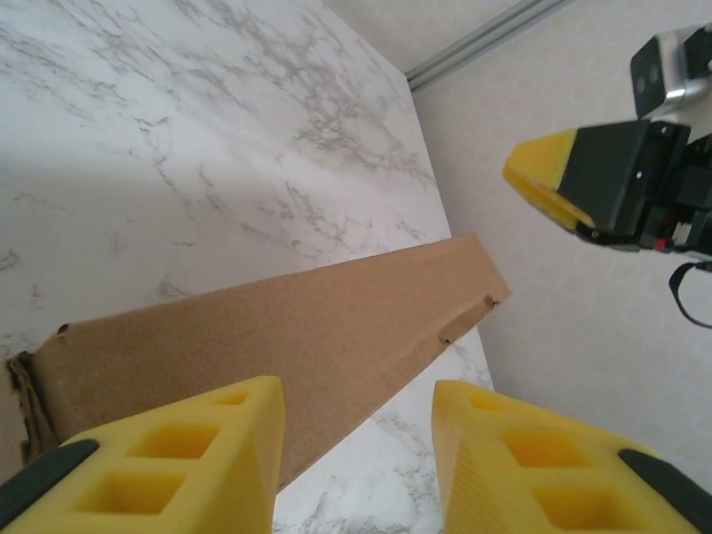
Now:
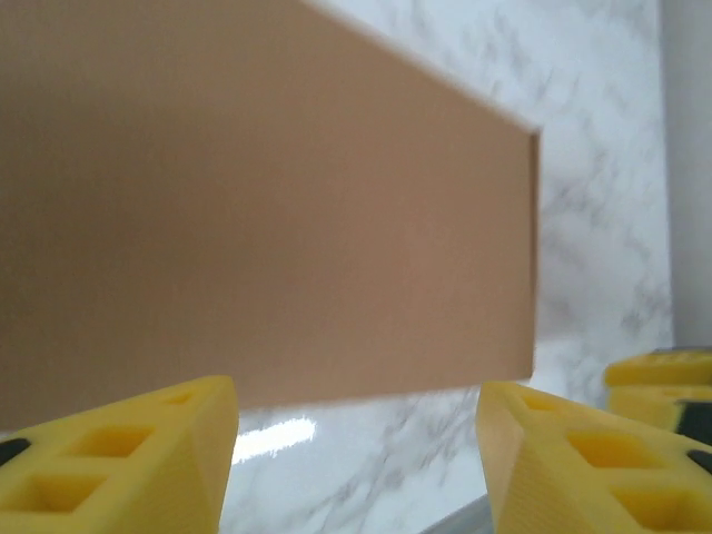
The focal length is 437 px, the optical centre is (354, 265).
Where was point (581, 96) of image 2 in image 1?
[377, 232]
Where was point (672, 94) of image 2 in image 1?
[455, 215]
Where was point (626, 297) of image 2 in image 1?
hidden
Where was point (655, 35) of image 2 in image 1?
[431, 175]
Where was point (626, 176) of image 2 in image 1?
hidden
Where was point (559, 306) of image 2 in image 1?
[388, 419]
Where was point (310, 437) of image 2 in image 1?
out of view
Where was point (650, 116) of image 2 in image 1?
[440, 236]
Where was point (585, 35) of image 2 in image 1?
[372, 184]
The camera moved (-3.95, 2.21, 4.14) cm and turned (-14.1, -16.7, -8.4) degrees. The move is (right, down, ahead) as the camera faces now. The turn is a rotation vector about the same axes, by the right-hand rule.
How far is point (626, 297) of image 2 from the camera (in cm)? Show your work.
In image 1: hidden, so can't triangulate
Depth ~ 50.1 cm
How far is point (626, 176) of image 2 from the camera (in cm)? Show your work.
In image 1: hidden, so can't triangulate
Depth ~ 51.6 cm
